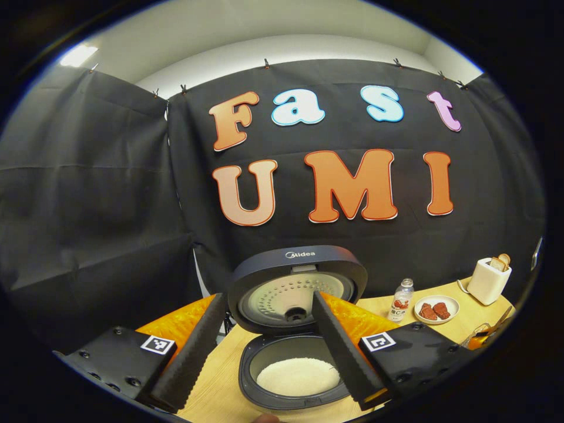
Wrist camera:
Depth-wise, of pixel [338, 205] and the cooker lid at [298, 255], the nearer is the cooker lid at [298, 255].
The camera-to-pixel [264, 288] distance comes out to 0.287 m.
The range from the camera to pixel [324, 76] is 0.688 m.
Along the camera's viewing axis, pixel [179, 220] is 0.903 m out.
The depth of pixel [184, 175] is 0.913 m.
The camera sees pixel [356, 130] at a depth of 0.676 m.
